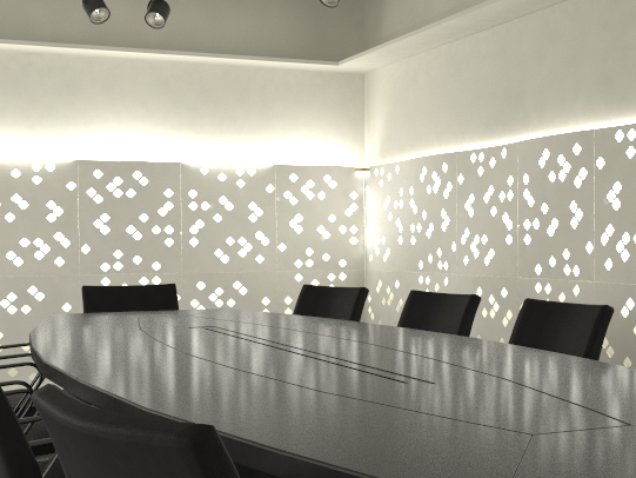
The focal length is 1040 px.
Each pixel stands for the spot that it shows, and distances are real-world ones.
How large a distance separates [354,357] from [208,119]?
4.08 m

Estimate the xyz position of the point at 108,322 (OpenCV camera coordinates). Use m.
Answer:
(-0.75, 0.30, 3.76)

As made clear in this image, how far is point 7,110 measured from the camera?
236 inches

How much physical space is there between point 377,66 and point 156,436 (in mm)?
5620

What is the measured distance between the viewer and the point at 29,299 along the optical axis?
231 inches

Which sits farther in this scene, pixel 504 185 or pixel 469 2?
pixel 469 2

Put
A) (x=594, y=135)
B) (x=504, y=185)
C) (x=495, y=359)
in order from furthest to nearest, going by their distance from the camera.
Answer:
1. (x=504, y=185)
2. (x=594, y=135)
3. (x=495, y=359)

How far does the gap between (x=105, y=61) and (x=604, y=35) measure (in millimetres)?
3012

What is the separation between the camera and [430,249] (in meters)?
5.85

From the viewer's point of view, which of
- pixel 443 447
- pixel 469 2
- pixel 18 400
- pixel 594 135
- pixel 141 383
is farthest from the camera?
pixel 469 2

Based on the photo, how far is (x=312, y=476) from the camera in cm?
135

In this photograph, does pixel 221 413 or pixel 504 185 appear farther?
pixel 504 185

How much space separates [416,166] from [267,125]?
111cm

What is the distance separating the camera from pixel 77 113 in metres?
6.13

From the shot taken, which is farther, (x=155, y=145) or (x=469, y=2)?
(x=155, y=145)

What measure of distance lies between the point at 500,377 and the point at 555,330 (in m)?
1.01

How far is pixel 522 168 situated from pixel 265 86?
216 centimetres

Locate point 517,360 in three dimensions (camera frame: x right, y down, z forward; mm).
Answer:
(470, 286, 2430)

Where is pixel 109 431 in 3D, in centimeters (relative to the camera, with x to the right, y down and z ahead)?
(-23, 21, 113)

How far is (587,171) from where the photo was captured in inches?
177

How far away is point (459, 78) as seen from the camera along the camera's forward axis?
5.66 metres

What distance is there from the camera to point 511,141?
5170 mm

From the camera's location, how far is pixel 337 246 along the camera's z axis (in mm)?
6593
